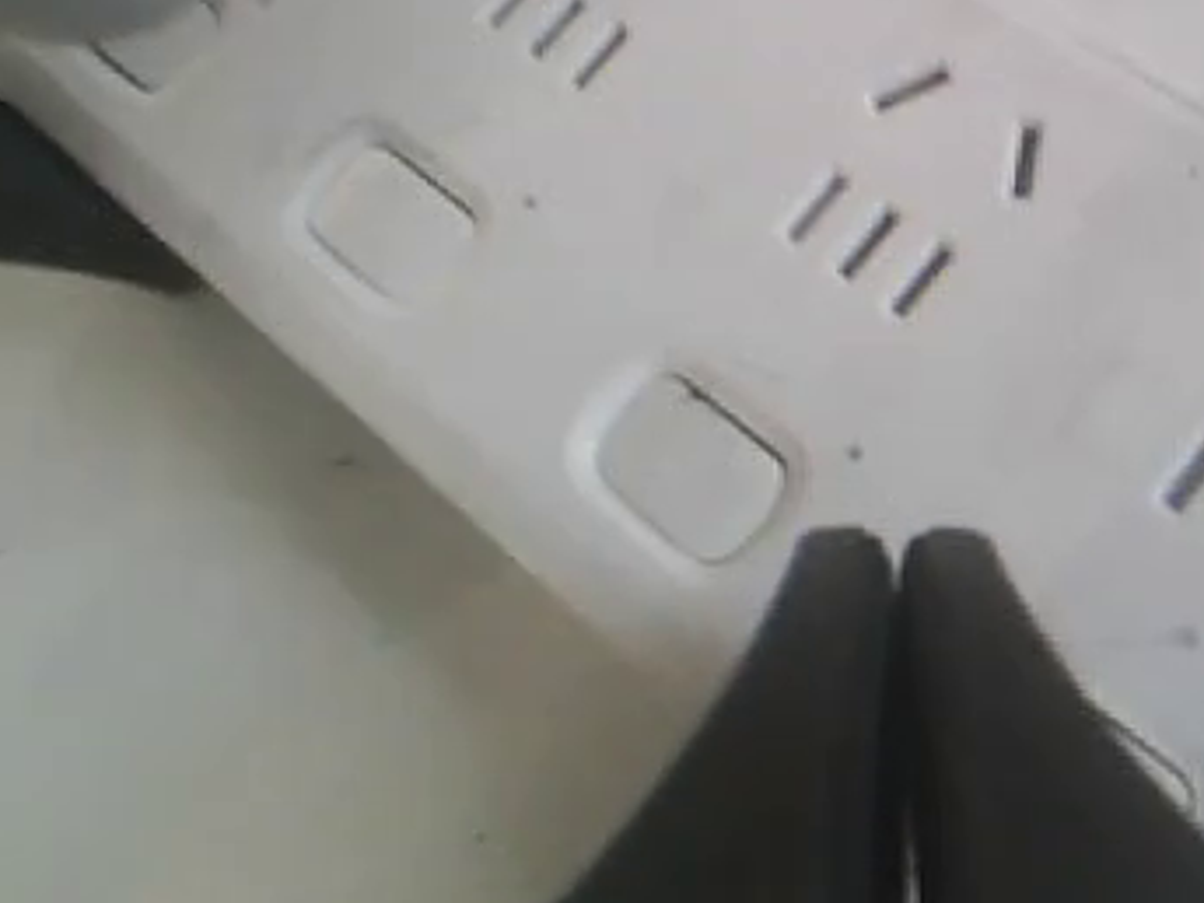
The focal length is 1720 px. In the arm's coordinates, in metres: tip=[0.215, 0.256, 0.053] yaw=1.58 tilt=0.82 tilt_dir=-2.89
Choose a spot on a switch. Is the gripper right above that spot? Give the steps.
Switch: pixel (691, 456)
Where the gripper would land: (964, 787)
Error right in the picture: about -0.016 m
Error up in the picture: about 0.021 m
Picture right, in the arm's axes = (cos(yaw), sin(yaw)) = (cos(1.58), sin(1.58)) = (-0.009, 1.000)
Picture up, in the arm's axes = (-sin(yaw), cos(yaw)) = (-1.000, -0.009)
Move = error right * picture right + error up * picture up = -0.016 * (-0.009, 1.000) + 0.021 * (-1.000, -0.009) = (-0.021, -0.016) m
New position = tip + move = (0.215, 0.256) + (-0.021, -0.016) = (0.194, 0.240) m
Length of the move = sqrt((-0.021)^2 + (-0.016)^2) = 0.026 m
Lined up (within 0.02 m)? 0.026 >= 0.02, so no
